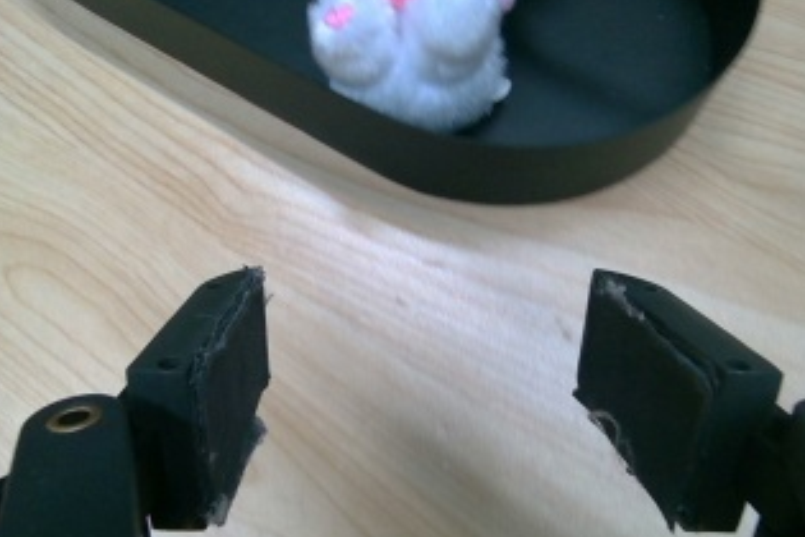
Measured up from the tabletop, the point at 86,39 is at 0.0 inches.
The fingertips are 1.7 inches off the tabletop.
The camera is 5.9 inches above the tabletop.
